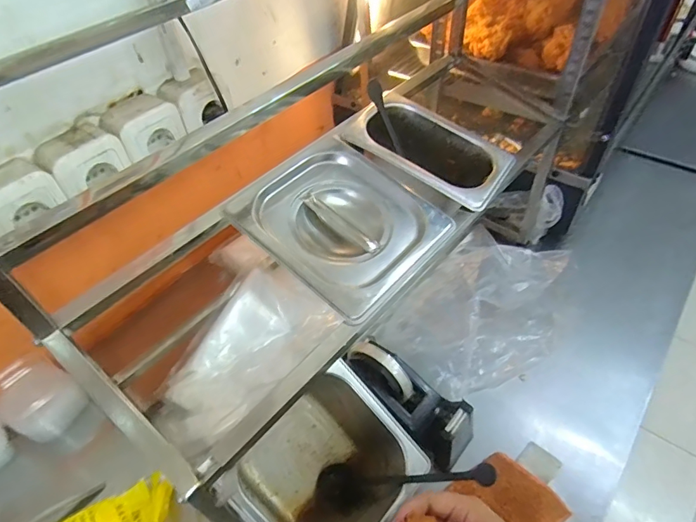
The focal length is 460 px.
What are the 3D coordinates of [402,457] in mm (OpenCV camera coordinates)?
(57, 202, 462)

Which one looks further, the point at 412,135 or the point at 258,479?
the point at 412,135

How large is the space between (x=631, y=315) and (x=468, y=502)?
1.510 ft

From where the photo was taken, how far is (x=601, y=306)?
0.67 metres

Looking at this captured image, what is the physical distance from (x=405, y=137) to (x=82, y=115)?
0.38 m

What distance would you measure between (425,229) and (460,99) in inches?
15.74

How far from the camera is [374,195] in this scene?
0.48 m

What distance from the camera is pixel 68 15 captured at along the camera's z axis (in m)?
0.48

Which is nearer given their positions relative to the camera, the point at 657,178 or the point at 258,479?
the point at 258,479

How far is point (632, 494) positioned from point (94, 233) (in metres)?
1.52

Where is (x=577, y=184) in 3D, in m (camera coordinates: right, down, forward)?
(0.338, -0.112, 0.674)

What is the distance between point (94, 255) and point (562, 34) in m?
0.71

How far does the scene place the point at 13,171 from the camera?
0.47 m

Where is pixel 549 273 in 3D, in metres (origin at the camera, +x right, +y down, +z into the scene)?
(0.261, 0.016, 0.591)

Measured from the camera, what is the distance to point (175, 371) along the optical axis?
23.76 inches

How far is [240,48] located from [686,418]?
1.65 metres

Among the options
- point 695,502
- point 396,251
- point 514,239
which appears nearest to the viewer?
point 396,251

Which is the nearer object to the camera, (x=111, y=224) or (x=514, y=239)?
(x=111, y=224)

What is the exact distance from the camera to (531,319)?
652mm

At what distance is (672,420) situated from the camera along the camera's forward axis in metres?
1.42

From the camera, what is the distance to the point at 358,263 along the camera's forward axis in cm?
43.7

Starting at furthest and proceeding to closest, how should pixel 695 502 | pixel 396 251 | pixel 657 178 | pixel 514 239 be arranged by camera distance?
pixel 695 502, pixel 657 178, pixel 514 239, pixel 396 251

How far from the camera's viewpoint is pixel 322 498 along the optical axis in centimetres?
50.9
